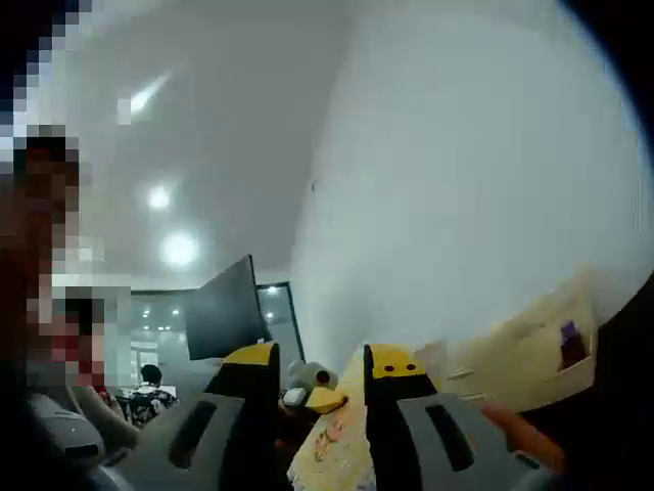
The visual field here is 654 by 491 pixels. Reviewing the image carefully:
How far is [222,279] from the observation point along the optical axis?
2.935 feet

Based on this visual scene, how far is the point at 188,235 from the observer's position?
6.290 feet

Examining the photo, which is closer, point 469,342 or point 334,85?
point 469,342

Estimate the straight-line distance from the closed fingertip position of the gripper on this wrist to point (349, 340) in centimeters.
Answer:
124.9

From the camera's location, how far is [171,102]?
3.032 ft

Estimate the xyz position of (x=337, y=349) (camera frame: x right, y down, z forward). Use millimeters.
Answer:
(93, 759, 1438)

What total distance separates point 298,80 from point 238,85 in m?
0.405

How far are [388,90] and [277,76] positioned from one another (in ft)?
2.668

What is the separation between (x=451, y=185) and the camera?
1.771ft

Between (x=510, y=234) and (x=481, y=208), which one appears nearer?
(x=510, y=234)

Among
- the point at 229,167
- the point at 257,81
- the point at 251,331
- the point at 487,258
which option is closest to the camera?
the point at 487,258

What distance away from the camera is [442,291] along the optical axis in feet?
1.944

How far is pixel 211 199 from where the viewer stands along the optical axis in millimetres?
1704

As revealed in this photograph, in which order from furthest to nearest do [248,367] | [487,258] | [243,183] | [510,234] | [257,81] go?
[243,183] > [257,81] > [487,258] > [510,234] > [248,367]

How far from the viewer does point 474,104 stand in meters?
0.391

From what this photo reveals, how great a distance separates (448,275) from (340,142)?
39.13 inches

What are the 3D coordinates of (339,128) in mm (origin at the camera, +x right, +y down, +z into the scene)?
(92, -715, 1195)

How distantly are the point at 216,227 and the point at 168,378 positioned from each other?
1.996 meters

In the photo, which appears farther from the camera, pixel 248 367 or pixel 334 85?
pixel 334 85

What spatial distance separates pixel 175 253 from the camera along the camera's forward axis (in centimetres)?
202.8

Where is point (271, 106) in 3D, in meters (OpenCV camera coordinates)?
(-0.371, -0.955, 1.250)

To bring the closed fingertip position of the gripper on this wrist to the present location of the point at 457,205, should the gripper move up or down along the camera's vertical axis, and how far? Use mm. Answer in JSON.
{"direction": "up", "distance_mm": 168}

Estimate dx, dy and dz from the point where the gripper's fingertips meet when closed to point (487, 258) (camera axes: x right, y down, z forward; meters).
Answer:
(0.405, -0.020, 0.310)

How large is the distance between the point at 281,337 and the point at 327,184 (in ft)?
6.796

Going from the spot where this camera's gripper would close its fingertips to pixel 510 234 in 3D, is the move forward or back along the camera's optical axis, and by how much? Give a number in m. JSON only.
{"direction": "forward", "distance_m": 0.242}

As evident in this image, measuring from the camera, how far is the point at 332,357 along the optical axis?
60.93 inches

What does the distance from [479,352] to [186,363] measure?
2844 mm
